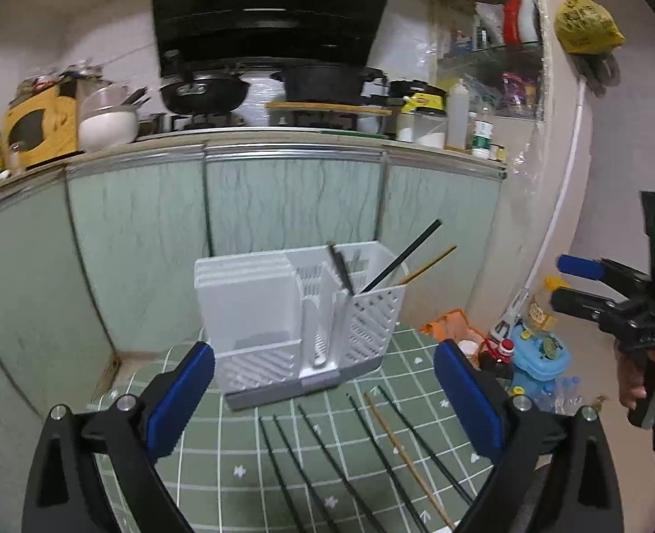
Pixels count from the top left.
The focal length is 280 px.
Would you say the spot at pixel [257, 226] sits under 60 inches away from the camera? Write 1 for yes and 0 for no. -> 1
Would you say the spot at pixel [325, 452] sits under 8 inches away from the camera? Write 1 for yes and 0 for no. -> 0
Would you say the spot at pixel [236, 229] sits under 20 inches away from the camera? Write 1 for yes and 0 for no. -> 0
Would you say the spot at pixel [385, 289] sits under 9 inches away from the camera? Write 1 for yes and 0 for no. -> 0
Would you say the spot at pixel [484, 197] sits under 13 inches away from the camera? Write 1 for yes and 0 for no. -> 0
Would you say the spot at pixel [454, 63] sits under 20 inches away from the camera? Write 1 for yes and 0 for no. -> 0
